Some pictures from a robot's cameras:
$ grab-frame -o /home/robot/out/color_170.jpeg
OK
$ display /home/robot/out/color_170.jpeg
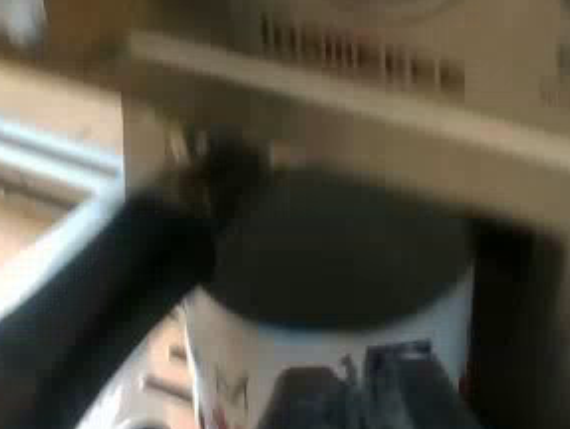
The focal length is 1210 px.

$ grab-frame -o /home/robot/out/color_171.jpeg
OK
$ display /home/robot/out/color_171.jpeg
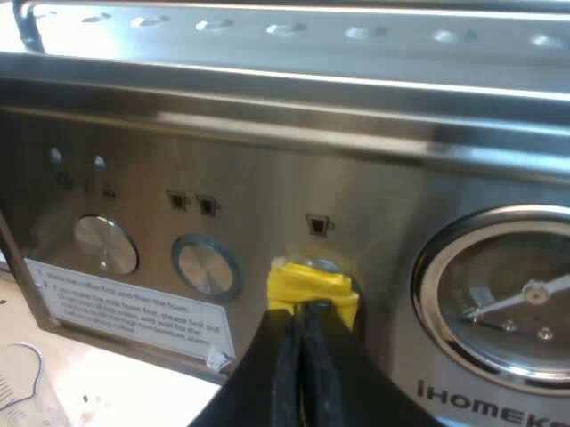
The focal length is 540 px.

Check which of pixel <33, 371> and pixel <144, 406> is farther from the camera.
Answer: Pixel <33, 371>.
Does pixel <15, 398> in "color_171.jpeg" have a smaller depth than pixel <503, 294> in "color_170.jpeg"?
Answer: No.
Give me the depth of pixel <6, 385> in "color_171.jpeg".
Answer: 45.8 centimeters.
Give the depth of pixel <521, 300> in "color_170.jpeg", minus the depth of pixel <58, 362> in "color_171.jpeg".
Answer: -11.9 centimeters.
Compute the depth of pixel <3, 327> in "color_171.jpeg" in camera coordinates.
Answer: 51.5 centimeters.
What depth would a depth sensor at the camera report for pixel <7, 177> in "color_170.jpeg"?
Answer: 59.9 centimeters.
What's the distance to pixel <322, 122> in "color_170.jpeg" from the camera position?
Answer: 23.0 centimeters.
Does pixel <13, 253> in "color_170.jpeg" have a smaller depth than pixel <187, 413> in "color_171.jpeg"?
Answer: No.
